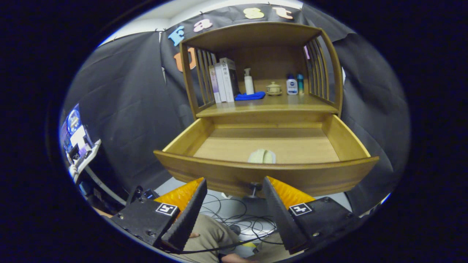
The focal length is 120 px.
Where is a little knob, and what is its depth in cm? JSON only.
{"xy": [255, 188], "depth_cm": 20.2}
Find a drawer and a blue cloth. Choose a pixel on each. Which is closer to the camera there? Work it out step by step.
Drawer: at (267, 171), depth: about 17.7 cm
Blue cloth: at (250, 96), depth: about 58.2 cm
Comparison: 17.7 < 58.2
Closer to the camera: drawer
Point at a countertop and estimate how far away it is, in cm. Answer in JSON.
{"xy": [270, 104], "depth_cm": 45.4}
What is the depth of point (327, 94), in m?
0.36
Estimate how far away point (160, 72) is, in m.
0.87
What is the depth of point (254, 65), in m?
0.59
